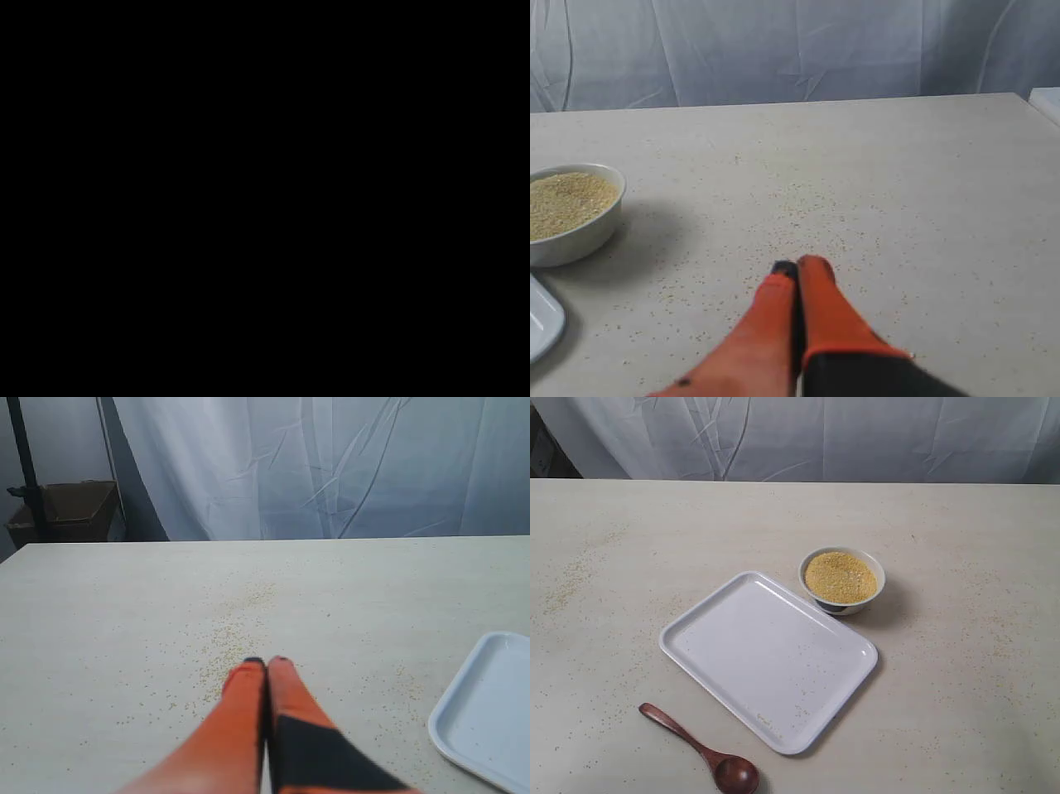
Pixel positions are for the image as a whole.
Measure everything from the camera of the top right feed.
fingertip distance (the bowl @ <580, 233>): 29.2 centimetres
